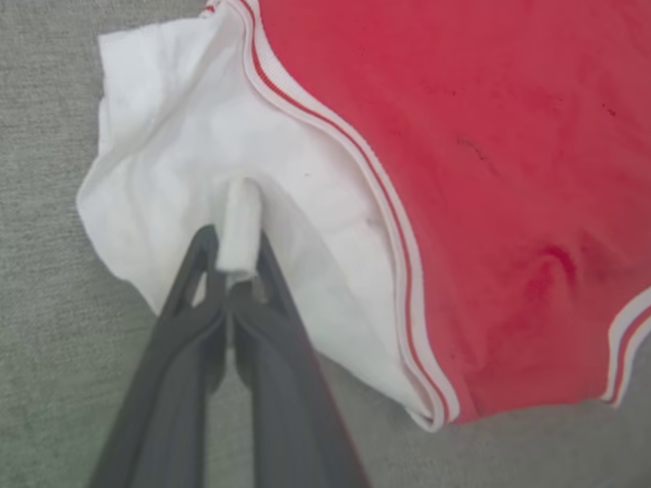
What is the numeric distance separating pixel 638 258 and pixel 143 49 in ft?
0.678

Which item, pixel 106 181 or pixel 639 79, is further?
pixel 639 79

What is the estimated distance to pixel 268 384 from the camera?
7.1 centimetres

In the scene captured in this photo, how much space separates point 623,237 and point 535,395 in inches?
3.35

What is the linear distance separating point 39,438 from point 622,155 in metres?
0.257

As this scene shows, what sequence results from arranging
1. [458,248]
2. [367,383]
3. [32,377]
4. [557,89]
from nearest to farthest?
[32,377] → [367,383] → [458,248] → [557,89]

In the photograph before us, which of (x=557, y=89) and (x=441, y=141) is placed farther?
(x=557, y=89)

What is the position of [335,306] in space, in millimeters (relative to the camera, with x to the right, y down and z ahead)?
(2, 17, 146)

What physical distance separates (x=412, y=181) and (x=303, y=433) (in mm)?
132

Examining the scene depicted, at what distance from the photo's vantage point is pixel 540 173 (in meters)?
0.218

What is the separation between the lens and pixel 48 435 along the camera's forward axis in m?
0.123

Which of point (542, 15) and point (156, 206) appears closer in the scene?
point (156, 206)

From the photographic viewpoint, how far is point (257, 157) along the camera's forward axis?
0.155 m

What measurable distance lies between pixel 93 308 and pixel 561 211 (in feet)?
0.578

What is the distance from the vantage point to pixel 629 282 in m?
0.221

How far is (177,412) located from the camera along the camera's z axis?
0.063 meters

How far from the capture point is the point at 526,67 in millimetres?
238

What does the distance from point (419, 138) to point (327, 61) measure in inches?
1.79

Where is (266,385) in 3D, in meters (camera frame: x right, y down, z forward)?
(-0.008, 0.020, 0.071)

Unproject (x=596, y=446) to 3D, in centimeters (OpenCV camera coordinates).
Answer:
(9.6, 7.2, 19.8)

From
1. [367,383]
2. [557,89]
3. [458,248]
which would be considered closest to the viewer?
[367,383]

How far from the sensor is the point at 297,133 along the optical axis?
16.6 centimetres

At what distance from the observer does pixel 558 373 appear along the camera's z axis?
0.599 ft
